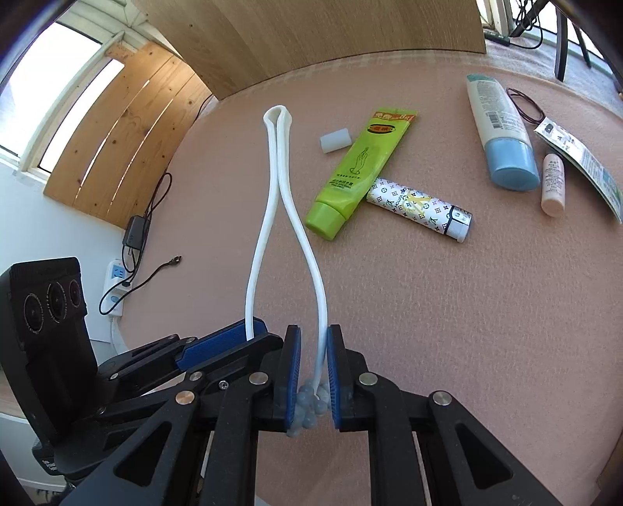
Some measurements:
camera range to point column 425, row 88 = 0.183 m
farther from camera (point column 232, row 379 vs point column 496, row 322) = Point column 496, row 322
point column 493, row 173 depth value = 0.121 m
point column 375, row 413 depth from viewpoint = 0.061 m
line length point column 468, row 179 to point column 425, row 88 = 0.132 m
